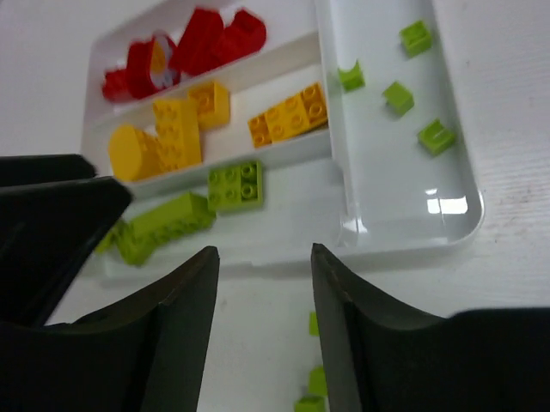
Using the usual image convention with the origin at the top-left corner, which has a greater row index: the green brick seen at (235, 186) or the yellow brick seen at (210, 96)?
the green brick
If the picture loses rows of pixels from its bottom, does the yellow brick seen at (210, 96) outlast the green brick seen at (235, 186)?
yes
